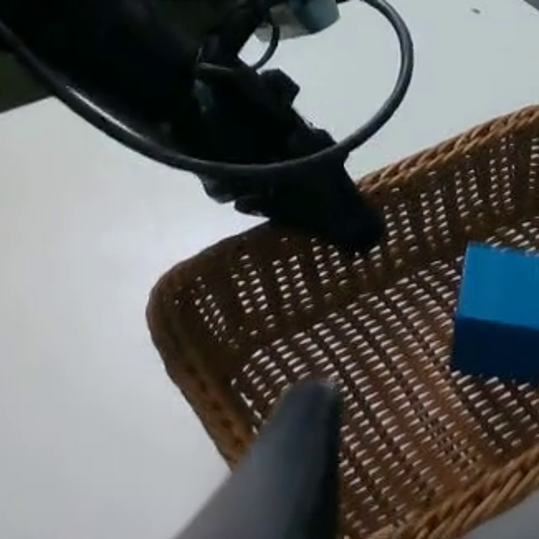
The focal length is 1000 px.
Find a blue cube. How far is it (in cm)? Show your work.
Position in the image: (506, 301)
Endpoints: (495, 375), (517, 251)
Size in the image = sqrt((517 - 495)^2 + (375 - 251)^2) = 126 px
Real size ≈ 6.7 cm
Distance = focal length * real size / size in the image = 1000 * 6.7 / 126 = 53.2 cm
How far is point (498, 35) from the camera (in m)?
0.965
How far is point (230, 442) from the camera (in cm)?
49.6
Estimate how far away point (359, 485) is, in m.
0.546
